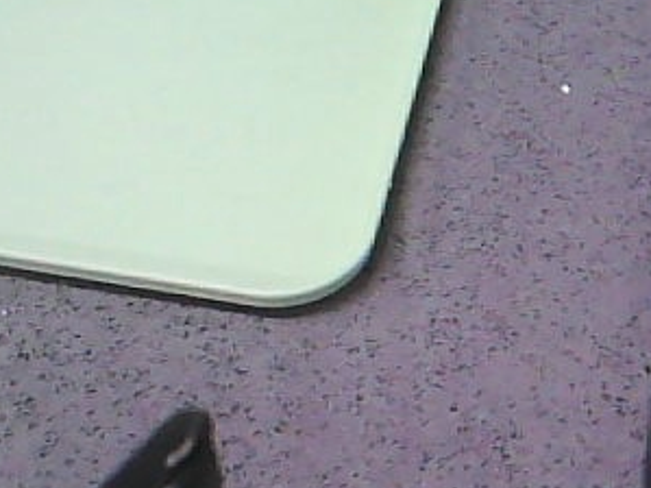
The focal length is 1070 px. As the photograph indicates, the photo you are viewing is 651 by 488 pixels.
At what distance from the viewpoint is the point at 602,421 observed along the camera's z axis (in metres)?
0.336

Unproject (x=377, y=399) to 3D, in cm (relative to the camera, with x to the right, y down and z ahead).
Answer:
(1.7, 4.9, 34.5)

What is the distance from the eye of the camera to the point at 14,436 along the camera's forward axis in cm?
34.0

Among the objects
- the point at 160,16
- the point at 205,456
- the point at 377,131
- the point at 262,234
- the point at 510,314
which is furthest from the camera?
the point at 160,16

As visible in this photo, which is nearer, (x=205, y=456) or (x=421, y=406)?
(x=205, y=456)

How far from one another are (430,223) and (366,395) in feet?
0.259

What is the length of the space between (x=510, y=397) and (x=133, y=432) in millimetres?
118

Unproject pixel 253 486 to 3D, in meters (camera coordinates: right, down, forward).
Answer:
(-0.021, 0.072, 0.326)

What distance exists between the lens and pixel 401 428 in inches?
13.27

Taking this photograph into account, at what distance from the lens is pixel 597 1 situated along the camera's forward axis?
48.8 centimetres

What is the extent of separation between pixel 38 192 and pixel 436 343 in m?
0.159

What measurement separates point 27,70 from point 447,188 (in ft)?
0.599

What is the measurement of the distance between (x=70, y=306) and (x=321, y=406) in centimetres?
9.4

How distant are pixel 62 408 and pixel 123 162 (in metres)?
0.108

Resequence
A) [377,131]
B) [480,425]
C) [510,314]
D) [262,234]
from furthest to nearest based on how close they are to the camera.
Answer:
[377,131], [262,234], [510,314], [480,425]

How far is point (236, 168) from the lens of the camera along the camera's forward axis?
1.355ft

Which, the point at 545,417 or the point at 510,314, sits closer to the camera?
the point at 545,417

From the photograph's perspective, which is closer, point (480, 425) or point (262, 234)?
point (480, 425)

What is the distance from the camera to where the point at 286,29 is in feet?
1.549

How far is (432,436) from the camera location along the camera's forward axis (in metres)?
0.335

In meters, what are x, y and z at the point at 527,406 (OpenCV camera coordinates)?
(0.065, 0.052, 0.341)

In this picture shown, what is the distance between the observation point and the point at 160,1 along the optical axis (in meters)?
0.487

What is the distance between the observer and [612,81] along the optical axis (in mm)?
449
